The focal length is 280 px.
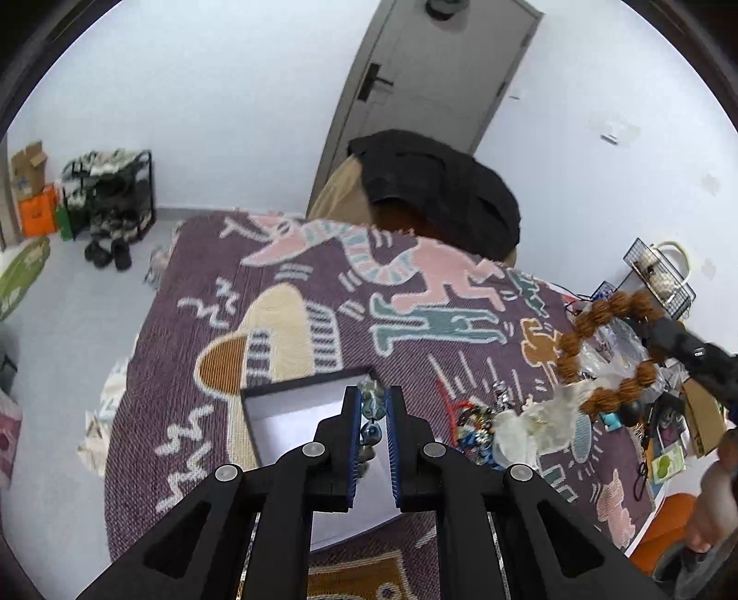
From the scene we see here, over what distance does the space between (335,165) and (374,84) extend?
534mm

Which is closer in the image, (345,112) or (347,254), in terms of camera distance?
(347,254)

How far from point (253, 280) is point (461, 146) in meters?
1.703

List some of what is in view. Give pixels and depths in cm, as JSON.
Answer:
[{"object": "patterned purple cloth", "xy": [323, 296], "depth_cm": 33.8}]

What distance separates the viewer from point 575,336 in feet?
0.535

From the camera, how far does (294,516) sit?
0.171ft

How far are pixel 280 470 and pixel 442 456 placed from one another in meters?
0.046

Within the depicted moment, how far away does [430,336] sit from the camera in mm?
353

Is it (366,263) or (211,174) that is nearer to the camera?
(366,263)

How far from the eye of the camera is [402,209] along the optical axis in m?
0.596

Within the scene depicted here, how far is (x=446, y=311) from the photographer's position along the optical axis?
1.309ft

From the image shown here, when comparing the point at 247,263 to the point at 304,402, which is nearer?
the point at 304,402

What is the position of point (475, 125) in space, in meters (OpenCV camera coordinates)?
(0.638, -1.199, 1.358)

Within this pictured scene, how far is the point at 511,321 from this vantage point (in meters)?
0.449

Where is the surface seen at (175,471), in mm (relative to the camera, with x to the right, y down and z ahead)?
(-150, 115, 156)

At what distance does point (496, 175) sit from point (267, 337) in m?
0.723

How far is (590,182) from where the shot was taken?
80.3cm

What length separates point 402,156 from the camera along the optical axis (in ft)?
1.821
